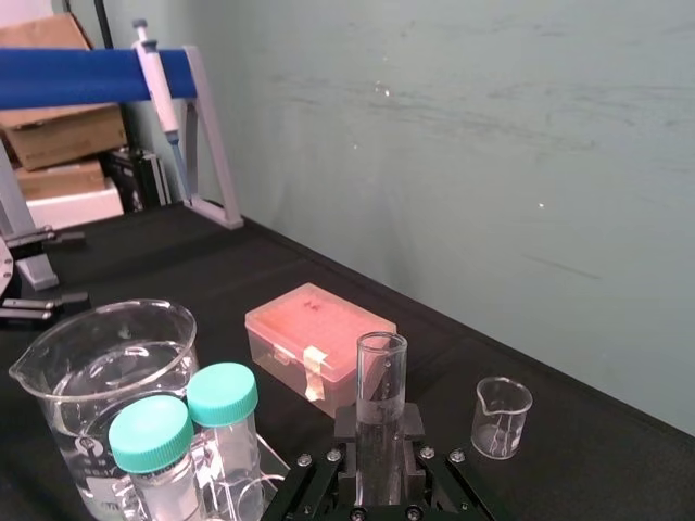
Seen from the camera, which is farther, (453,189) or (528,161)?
(453,189)

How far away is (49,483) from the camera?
304mm

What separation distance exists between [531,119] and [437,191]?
210mm

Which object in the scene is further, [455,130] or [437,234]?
[437,234]

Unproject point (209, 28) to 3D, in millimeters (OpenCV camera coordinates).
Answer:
(-387, -648, 1150)

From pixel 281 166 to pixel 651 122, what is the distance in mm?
820

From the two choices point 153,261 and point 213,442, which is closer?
point 213,442

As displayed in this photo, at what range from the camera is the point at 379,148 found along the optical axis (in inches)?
33.64

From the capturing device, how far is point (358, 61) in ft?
2.682

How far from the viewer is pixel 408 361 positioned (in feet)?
1.385

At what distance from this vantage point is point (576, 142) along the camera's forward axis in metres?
0.588

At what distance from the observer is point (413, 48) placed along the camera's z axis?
0.723 m

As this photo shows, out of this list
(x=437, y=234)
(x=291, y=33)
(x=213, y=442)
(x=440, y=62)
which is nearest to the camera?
(x=213, y=442)

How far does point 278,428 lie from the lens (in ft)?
1.144

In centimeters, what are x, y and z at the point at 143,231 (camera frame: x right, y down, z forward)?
(-34.6, -5.9, 70.8)

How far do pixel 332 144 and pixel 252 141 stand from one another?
1.099 ft

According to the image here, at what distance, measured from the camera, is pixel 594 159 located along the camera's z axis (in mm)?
578

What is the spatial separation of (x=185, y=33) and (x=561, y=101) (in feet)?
3.681

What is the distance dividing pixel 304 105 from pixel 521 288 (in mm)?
618

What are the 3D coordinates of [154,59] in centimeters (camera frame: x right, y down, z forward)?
(-26.9, -28.4, 57.8)

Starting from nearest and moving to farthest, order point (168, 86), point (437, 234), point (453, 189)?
1. point (168, 86)
2. point (453, 189)
3. point (437, 234)

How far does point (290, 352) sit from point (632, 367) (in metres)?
0.550

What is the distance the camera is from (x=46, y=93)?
1.711 feet
